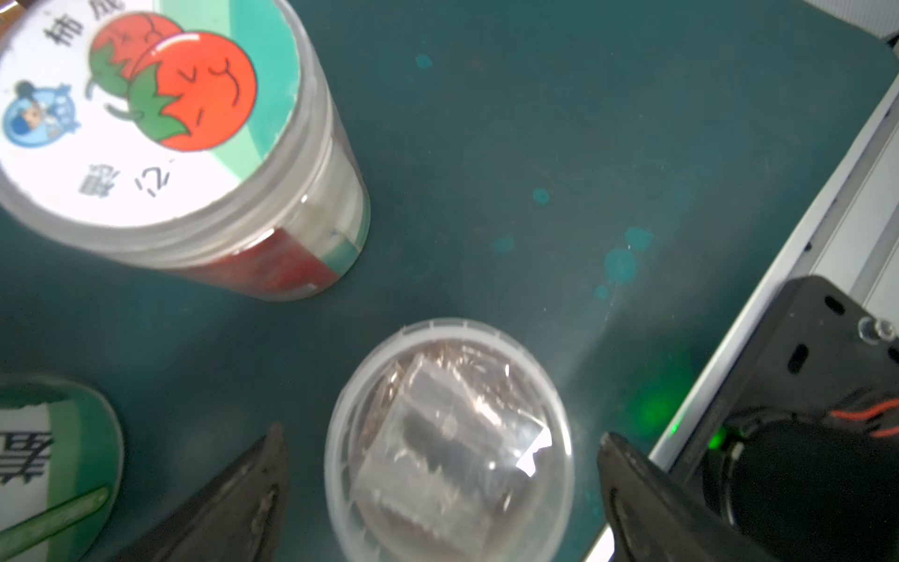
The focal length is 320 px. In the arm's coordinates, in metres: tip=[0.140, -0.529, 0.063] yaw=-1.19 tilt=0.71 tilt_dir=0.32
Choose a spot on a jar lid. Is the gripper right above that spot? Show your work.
Jar lid: at (148, 92)
Going straight down, the gripper lands at: (444, 449)
Gap right in the image ≈ -0.076 m
Gap up in the image ≈ 0.085 m
Image right, in the arm's axes = (cos(yaw), sin(yaw)) = (cos(-1.19), sin(-1.19)) = (0.372, -0.928)
Image up, in the arm's axes = (-sin(yaw), cos(yaw)) = (0.928, 0.372)
Move = gap right × image right + gap up × image up = -0.076 × (0.372, -0.928) + 0.085 × (0.928, 0.372) = (0.051, 0.102) m
New position = tip + move = (0.140, -0.529) + (0.051, 0.102) = (0.191, -0.427) m
Distance to move = √(0.051² + 0.102²) = 0.114 m
Lined up (within 0.02 m)? 0.114 ≥ 0.02, so no
